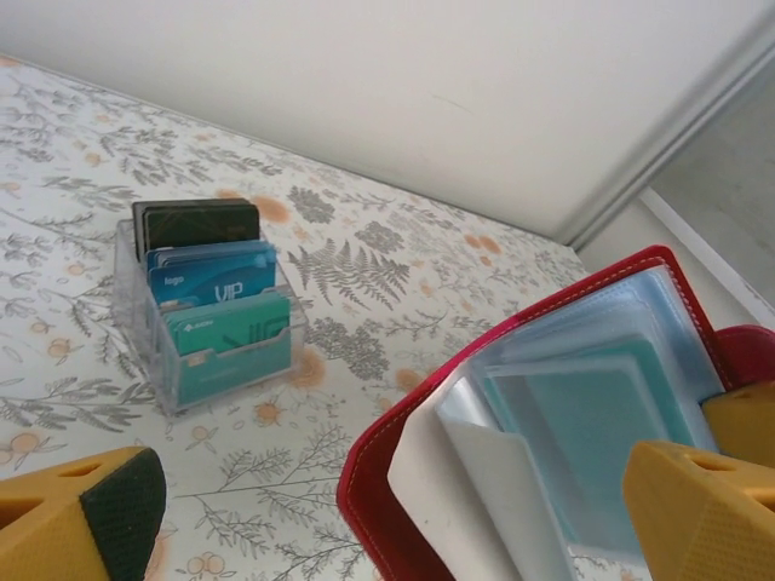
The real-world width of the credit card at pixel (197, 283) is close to 2.9 cm.
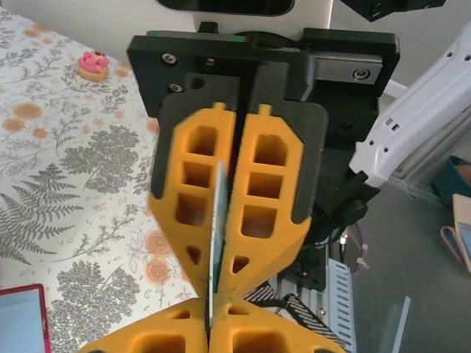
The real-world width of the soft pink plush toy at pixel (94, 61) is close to 5.0 cm.
